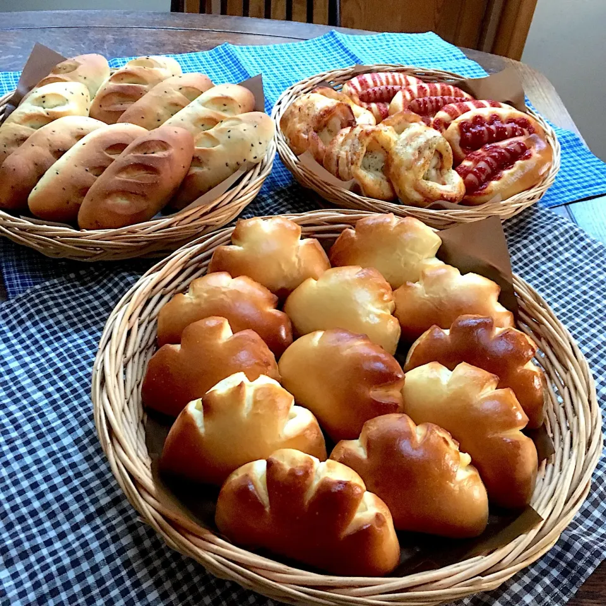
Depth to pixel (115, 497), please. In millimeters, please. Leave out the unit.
690
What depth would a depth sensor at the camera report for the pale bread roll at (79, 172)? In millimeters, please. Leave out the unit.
867
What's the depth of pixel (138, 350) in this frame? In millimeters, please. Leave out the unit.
732
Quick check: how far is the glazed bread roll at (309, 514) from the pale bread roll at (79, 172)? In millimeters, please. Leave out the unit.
440
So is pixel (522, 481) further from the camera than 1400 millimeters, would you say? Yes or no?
No.
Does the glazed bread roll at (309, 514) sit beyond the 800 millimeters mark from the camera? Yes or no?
No.
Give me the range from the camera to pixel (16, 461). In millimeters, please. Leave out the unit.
709
